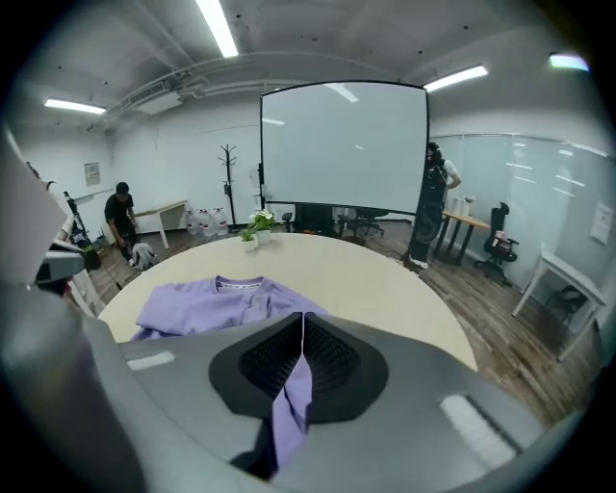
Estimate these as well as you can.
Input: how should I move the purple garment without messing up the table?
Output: Lift it clear of the tabletop before moving it sideways, so it doesn't drag into the potted plants.
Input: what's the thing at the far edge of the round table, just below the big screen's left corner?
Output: It's a green leafy plant in a white pot, with another small one beside it.
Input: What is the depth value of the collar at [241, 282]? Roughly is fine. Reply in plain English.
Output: Roughly 37 cm.
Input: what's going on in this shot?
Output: A gripper holds a bit of purple fabric near a round table with a purple garment lying on it, in an office-like room with people in the background.
